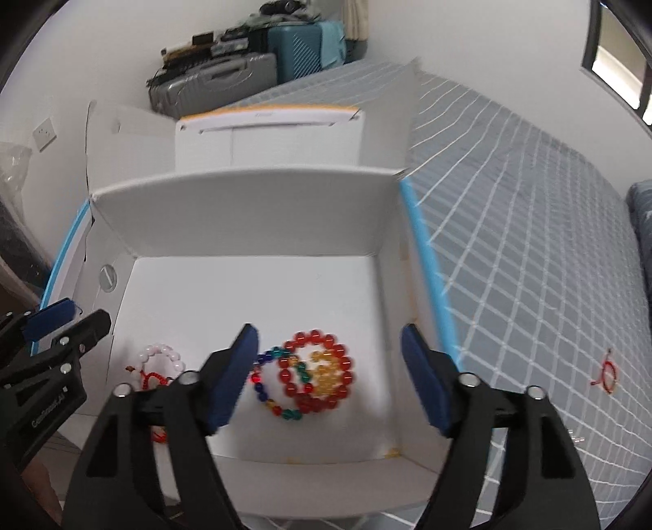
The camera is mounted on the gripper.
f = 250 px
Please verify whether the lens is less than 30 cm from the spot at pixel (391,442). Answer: yes
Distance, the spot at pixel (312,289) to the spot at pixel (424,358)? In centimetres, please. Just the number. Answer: 19.2
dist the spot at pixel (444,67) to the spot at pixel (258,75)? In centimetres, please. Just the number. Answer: 77.8
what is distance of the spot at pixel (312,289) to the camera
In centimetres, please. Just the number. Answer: 26.9
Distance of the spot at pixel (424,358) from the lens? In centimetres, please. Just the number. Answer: 8.5
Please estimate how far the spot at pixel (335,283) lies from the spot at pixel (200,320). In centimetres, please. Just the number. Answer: 15.5
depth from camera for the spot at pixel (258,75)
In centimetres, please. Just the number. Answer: 67.8
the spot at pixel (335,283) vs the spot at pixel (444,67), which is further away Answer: spot at pixel (444,67)
